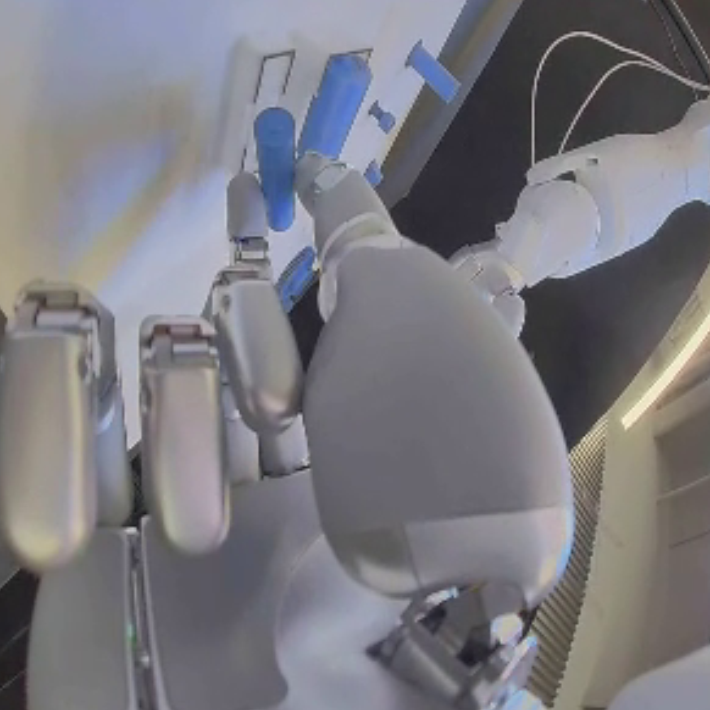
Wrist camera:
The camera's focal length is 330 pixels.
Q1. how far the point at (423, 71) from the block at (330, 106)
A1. 5.0 inches

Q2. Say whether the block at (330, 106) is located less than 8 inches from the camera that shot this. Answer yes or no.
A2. Yes

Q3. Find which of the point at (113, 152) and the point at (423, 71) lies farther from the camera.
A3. The point at (423, 71)

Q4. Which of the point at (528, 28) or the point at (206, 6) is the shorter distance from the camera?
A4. The point at (206, 6)

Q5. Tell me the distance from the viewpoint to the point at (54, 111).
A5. 2.2 inches

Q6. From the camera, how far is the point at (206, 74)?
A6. 3.7 inches

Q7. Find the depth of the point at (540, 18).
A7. 18.4 inches

